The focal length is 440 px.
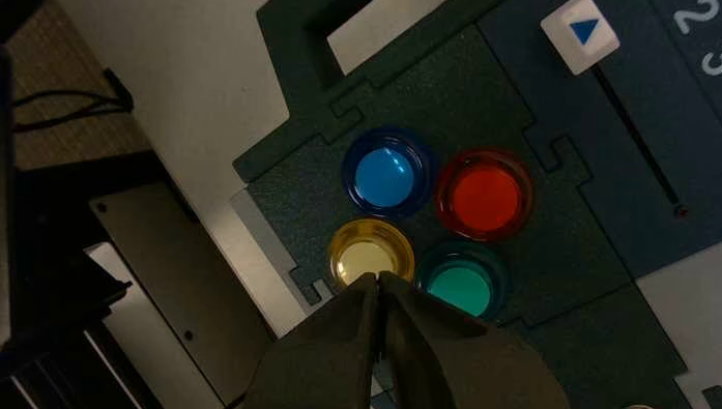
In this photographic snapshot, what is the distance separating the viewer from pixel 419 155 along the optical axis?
0.147 m

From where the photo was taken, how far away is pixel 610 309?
0.149 metres

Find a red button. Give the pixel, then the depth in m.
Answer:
(483, 194), 0.142 m

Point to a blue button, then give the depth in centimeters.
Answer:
[385, 175], 14.8 centimeters

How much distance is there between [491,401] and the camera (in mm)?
70

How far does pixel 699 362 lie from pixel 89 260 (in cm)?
35.1

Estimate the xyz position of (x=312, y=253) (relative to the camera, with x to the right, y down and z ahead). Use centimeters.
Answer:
(-1.9, 1.9, 16.7)

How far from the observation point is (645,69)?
131 mm

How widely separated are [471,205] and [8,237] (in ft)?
0.606

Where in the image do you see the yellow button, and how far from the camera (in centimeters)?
[371, 251], 15.7 centimeters

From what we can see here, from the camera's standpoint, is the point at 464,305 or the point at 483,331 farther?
the point at 464,305

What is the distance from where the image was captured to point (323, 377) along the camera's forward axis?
74 millimetres

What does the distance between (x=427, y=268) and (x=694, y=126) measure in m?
0.091

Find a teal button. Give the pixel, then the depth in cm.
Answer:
[460, 287], 15.1 cm

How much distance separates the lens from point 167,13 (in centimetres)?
24.7

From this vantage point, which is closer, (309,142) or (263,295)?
(309,142)

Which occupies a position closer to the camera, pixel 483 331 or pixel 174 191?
pixel 483 331

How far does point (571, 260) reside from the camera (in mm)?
148

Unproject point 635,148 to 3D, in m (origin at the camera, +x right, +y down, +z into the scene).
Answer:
(0.084, -0.017, 0.136)

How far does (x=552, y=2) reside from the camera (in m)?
0.132
